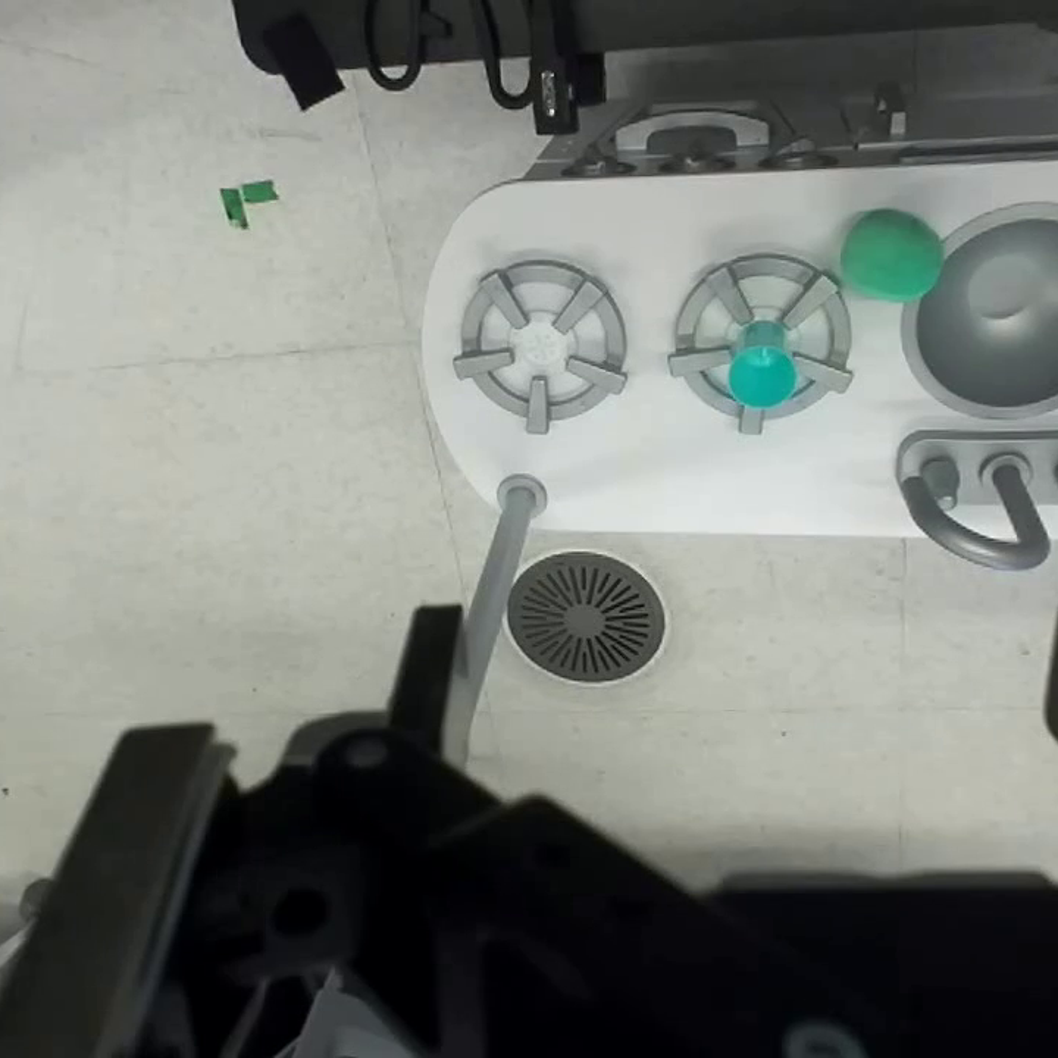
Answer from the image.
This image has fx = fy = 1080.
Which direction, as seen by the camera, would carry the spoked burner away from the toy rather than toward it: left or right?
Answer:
Left.
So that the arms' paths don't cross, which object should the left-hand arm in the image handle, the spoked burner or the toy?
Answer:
The spoked burner.
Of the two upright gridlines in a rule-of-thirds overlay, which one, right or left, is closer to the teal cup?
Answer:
Right.
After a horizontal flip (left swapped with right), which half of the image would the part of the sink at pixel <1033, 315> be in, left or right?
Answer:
Left.
